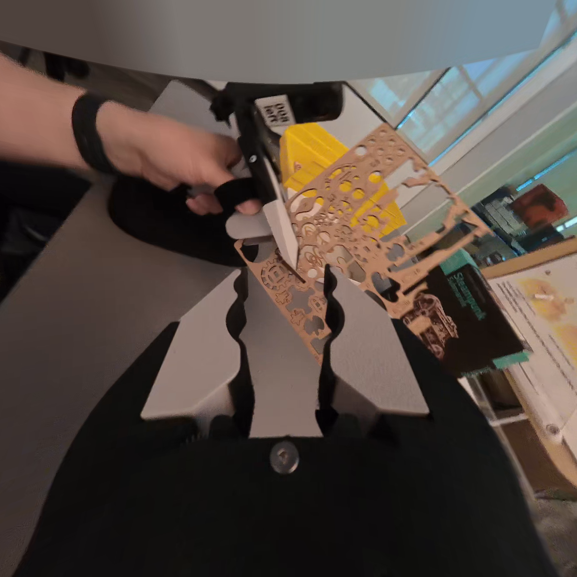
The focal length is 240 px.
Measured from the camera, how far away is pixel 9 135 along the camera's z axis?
0.205 meters

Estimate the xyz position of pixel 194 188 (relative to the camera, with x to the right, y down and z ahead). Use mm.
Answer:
(-96, -101, 246)

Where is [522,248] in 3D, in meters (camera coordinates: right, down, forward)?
(3.061, -0.522, 3.172)

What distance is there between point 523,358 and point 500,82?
11.597 ft

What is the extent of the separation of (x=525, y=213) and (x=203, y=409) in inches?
169.20

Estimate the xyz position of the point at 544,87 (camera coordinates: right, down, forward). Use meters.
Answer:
(2.547, -1.997, 2.409)

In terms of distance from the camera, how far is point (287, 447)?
52 millimetres

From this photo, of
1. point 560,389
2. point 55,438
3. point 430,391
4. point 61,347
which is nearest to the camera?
point 430,391

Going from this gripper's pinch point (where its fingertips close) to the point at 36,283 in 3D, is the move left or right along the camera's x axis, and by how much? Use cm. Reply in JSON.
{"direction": "left", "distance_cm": 20.6}

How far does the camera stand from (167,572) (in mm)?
37

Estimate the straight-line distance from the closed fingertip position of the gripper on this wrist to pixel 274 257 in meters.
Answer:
0.081

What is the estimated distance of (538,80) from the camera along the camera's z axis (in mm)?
2363

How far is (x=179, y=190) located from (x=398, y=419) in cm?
30.7

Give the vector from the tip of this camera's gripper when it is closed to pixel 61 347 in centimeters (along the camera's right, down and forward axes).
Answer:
(-17.4, 5.9, 3.5)

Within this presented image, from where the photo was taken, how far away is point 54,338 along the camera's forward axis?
18.8cm

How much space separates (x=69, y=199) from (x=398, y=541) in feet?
1.602

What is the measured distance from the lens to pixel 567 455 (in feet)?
1.007

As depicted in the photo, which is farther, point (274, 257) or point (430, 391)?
point (274, 257)

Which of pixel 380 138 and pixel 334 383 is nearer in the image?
pixel 334 383

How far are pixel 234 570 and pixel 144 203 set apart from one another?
0.327m

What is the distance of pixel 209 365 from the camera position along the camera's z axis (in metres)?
0.075

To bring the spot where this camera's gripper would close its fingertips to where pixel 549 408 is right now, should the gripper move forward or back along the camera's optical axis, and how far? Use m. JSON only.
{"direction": "forward", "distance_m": 0.177}

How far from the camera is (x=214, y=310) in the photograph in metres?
0.098

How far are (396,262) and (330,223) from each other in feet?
0.224

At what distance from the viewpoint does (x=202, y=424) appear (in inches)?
2.54

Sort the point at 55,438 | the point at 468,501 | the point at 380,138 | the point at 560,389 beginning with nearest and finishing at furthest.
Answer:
the point at 468,501 → the point at 55,438 → the point at 380,138 → the point at 560,389

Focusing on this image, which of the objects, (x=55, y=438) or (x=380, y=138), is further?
(x=380, y=138)
